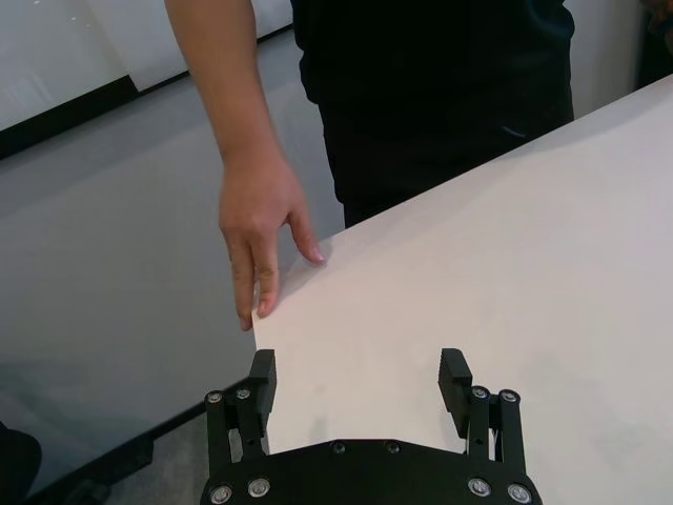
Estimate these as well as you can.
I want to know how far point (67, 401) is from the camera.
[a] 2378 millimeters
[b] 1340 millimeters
[b]
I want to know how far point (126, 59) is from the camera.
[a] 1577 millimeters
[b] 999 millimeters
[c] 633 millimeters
[b]
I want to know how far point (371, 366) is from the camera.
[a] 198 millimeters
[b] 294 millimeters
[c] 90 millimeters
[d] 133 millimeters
[b]
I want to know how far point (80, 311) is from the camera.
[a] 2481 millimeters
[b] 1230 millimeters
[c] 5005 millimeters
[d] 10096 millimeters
[b]
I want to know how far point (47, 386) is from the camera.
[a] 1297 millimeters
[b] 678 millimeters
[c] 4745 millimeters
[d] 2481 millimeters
[a]
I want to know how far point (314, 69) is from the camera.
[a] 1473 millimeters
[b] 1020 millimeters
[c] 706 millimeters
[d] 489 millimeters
[d]
